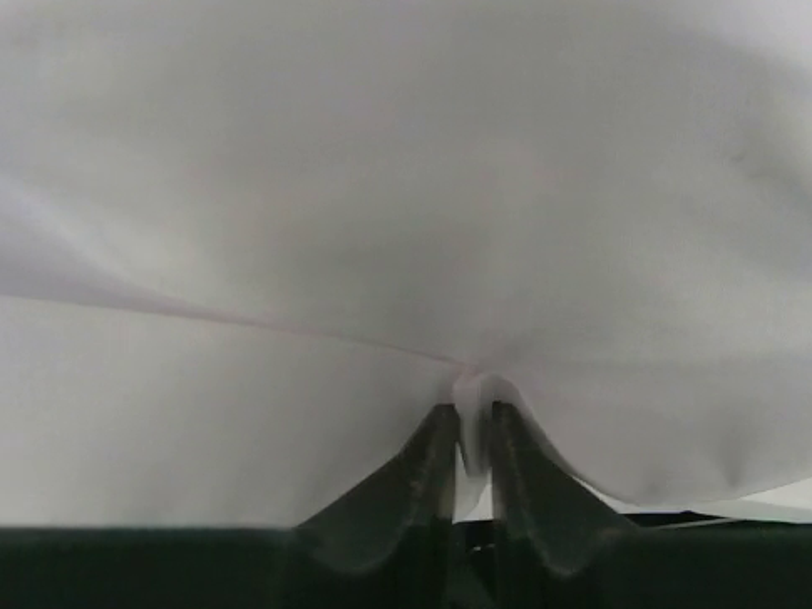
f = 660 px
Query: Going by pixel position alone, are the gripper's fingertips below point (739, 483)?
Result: no
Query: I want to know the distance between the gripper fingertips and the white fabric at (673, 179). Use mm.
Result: 71 mm
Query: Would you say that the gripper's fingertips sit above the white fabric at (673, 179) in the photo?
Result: no
